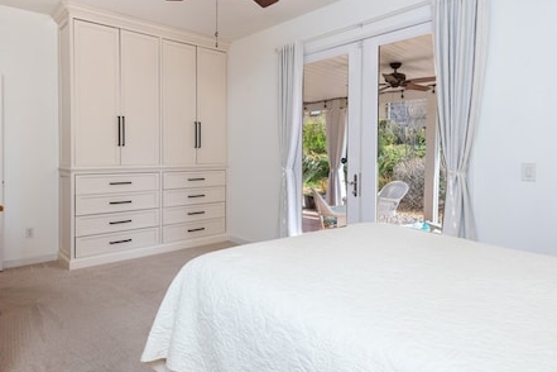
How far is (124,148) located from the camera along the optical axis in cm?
413

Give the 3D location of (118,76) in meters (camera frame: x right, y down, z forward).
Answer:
(-1.74, -1.19, 4.03)

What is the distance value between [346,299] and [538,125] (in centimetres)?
219

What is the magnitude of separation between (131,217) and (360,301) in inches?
142

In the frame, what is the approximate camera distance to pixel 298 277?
134 centimetres

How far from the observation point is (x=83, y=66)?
12.4 ft

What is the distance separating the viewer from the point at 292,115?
4.13 m

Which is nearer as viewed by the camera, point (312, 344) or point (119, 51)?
point (312, 344)

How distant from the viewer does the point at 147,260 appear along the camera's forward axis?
4.20 metres

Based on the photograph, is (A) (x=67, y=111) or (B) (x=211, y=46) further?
(B) (x=211, y=46)

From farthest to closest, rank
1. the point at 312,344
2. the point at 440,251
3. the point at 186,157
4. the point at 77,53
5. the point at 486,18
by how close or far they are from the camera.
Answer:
the point at 186,157
the point at 77,53
the point at 486,18
the point at 440,251
the point at 312,344

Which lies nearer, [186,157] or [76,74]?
[76,74]

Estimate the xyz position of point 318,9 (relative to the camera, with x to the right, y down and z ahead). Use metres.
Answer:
(0.40, -1.79, 3.90)

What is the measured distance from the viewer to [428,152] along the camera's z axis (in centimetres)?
322

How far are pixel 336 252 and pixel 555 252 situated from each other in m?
1.73

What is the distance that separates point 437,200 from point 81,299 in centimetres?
297

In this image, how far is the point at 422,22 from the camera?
316 centimetres

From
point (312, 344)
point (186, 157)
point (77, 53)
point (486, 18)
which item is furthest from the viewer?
point (186, 157)

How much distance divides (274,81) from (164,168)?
1.64 m

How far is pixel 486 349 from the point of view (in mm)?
902

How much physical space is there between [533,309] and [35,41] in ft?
15.0

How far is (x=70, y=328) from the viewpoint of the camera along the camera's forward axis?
255 cm

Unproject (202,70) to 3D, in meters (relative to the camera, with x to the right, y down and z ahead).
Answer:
(-0.97, -1.47, 4.81)
